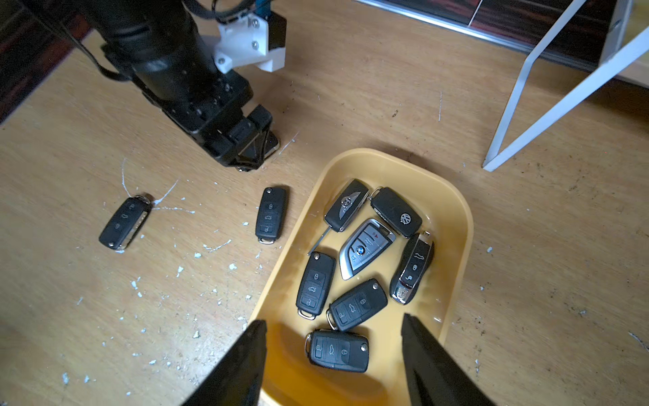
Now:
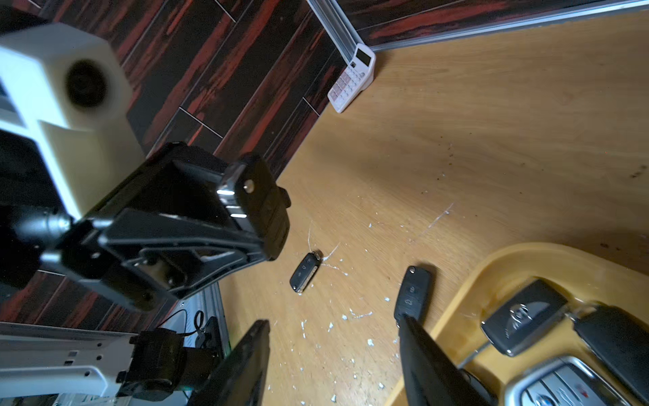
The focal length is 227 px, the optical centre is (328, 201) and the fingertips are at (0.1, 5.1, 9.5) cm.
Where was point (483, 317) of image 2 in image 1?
[325, 212]
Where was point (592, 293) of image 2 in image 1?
[378, 182]
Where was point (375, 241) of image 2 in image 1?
[225, 172]
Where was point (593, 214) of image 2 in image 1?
[377, 138]
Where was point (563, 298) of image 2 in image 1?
[366, 188]
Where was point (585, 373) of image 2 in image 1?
[376, 225]
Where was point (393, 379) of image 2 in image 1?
[259, 286]
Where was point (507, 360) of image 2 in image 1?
[339, 235]
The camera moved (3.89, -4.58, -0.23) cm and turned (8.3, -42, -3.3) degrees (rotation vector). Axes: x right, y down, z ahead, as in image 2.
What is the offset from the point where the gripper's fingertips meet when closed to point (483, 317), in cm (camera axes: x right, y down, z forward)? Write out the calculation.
Same point in image 1: (325, 212)
Lens distortion: small, but non-square pixels can throw off triangulation
Depth by eye ≈ 21.4 cm
Right of the camera ≈ 14.6 cm
Down from the camera ≈ 10.3 cm
Offset = (right, down, depth) − fingertips = (14.6, 10.3, 21.4) − (0.1, 5.1, 9.5) = (14.5, 5.2, 11.9) cm
Between the fingers? no
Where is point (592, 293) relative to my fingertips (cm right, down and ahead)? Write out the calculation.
Same point in image 1: (378, 182)
Lens distortion: small, but non-square pixels can throw off triangulation
Depth by eye ≈ 18.1 cm
Right of the camera ≈ 21.1 cm
Down from the camera ≈ 6.9 cm
Offset = (right, down, depth) − fingertips = (21.1, 6.9, 18.1) − (0.1, 5.1, 9.5) = (21.0, 1.8, 8.6) cm
Between the fingers? no
